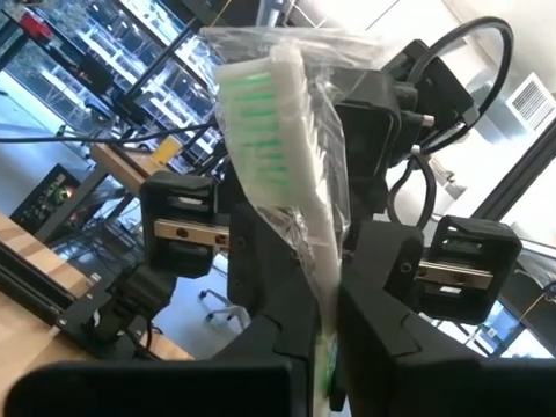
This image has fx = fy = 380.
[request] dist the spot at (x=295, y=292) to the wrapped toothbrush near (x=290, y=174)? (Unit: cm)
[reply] About 2.7 cm.
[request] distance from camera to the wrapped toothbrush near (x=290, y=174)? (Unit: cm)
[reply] About 8.5 cm.
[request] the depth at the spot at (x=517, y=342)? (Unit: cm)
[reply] About 412.3 cm.
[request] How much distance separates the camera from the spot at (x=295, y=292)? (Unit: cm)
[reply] About 8.5 cm.
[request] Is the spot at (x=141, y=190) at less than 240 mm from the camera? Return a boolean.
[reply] True
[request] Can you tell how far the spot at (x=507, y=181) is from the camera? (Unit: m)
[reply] About 0.630 m.
